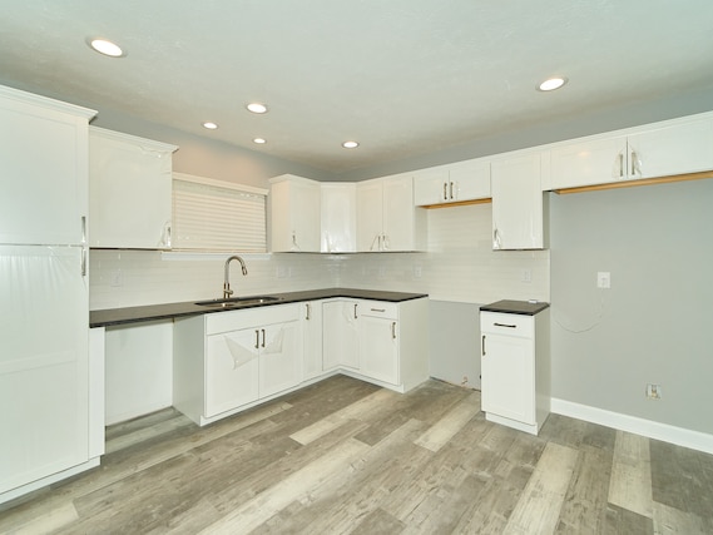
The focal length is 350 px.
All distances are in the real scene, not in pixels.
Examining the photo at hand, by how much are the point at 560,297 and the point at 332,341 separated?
2.29m

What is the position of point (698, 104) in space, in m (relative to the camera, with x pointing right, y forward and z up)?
(2.44, 2.56, 1.16)

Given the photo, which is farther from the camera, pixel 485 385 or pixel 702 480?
pixel 485 385

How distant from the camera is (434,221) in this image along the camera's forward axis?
398cm

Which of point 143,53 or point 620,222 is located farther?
point 620,222

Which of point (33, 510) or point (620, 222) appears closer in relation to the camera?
point (33, 510)

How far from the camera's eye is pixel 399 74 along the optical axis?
229 centimetres

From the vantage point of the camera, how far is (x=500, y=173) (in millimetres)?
3148

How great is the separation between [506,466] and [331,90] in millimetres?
2840

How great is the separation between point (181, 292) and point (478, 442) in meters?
2.82

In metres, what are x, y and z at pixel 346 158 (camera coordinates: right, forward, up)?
(-0.12, 4.25, 1.31)

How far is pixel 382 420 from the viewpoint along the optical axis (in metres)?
3.00

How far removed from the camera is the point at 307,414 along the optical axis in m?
3.10

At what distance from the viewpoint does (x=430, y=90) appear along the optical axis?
2.52 m

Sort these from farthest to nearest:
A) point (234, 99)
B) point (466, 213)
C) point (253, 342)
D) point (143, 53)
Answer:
point (466, 213) > point (253, 342) > point (234, 99) > point (143, 53)

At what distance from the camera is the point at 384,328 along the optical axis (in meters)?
3.66

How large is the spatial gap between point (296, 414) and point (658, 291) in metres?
3.06

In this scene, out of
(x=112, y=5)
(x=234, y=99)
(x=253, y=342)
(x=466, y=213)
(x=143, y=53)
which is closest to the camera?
(x=112, y=5)

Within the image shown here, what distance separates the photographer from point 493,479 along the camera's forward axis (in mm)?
2226

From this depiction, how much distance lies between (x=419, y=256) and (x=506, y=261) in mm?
996

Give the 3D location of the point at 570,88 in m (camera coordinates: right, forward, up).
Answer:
(1.49, 2.49, 1.25)

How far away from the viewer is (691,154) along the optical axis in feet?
7.71

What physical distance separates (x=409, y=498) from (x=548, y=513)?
75 centimetres
